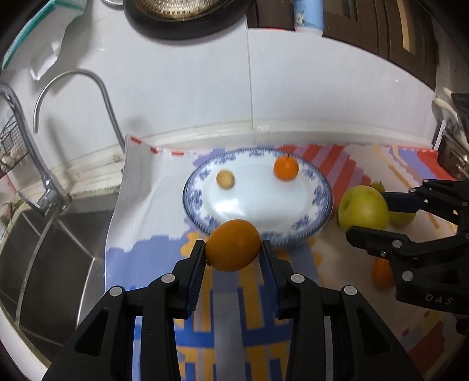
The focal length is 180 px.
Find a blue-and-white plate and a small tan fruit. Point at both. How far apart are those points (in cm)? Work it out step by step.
Blue-and-white plate: at (319, 195), depth ≈ 23.8 cm
Small tan fruit: at (225, 179), depth ≈ 26.1 cm
Gap in the image plane ≈ 13.6 cm
Depth gap = 26.1 - 23.8 = 2.3 cm
Total distance = √(gap in the image plane² + depth gap²) = √(13.6² + 2.3²) = 13.8 cm
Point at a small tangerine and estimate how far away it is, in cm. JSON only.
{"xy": [286, 167], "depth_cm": 26.1}
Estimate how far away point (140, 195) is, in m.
0.275
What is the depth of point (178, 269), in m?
0.086
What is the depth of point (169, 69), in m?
0.243
